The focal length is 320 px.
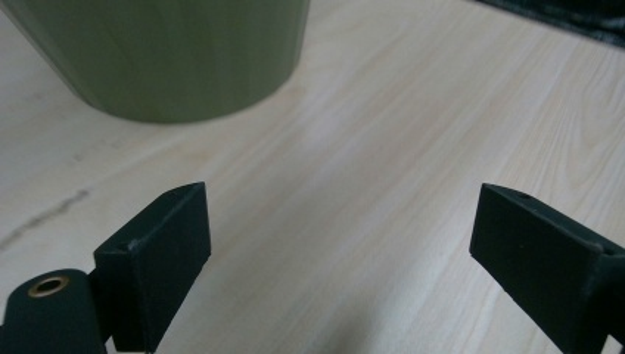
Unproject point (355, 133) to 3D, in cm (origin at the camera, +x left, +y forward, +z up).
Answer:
(-2.7, 19.8, 2.7)

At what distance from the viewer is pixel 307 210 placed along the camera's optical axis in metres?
0.167

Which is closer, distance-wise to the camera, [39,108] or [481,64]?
[39,108]

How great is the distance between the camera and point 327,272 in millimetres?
150

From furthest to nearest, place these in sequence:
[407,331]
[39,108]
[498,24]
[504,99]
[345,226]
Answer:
[498,24]
[504,99]
[39,108]
[345,226]
[407,331]

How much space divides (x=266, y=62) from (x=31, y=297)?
0.523 ft

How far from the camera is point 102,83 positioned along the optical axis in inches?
6.44

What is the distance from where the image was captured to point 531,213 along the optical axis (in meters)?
0.077

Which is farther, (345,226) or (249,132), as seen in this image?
(249,132)

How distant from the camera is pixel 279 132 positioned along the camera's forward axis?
19.3cm

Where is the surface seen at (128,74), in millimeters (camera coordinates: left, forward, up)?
(91, 157, 51)

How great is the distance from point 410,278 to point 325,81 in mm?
139

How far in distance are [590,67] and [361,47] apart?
192mm

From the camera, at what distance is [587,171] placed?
0.656 ft

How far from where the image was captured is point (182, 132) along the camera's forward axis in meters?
0.186

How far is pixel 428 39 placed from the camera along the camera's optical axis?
0.262 meters

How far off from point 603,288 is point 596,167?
0.189 meters

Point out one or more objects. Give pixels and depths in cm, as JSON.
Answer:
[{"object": "bin", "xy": [161, 50], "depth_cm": 14.9}]
